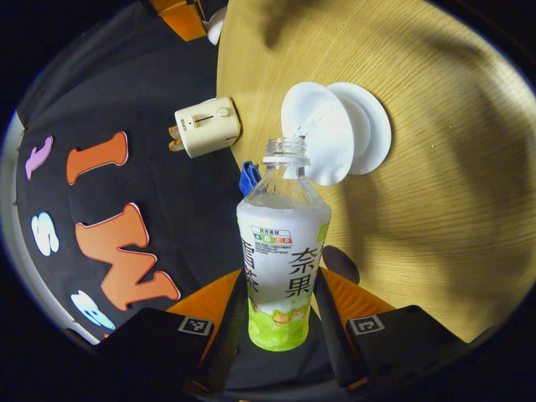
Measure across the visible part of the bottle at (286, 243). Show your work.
True size ~ 4.9 cm
Endpoints: (243, 248), (324, 240)
Size in the image = sqrt((324 - 243)**2 + (248 - 240)**2) = 81 px
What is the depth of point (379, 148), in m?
0.129
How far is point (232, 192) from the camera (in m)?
0.644
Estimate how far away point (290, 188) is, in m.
0.107
